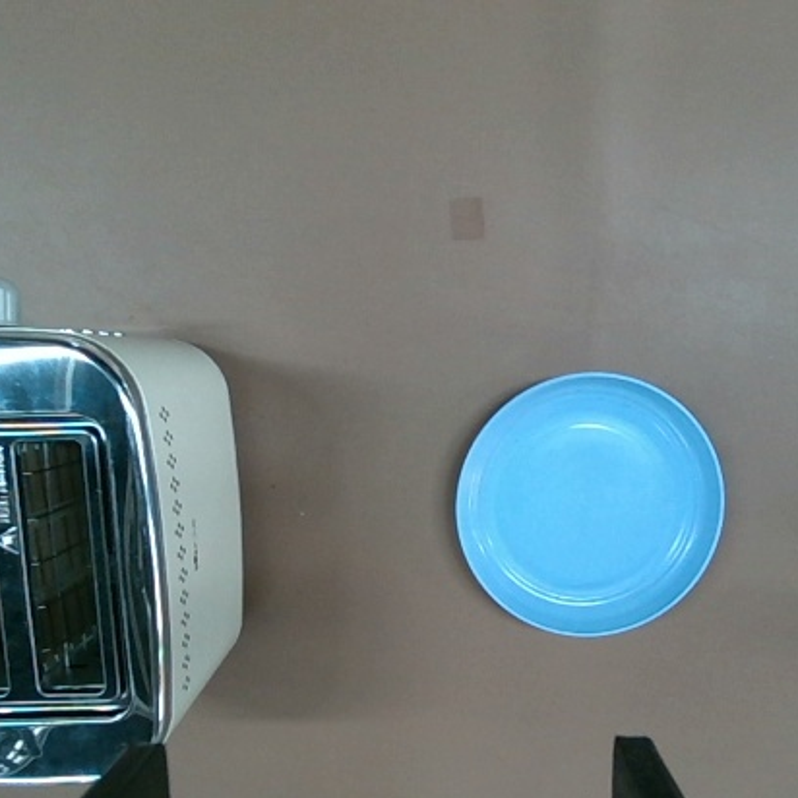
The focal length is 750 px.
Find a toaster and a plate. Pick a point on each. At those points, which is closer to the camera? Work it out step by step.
Toaster: at (47, 485), depth ≈ 40.4 cm
Plate: at (589, 498), depth ≈ 56.8 cm
Compare the depths: 40.4 < 56.8
Closer to the camera: toaster
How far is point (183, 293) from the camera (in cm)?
54.7
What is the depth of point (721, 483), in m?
0.551
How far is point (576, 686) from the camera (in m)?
0.597
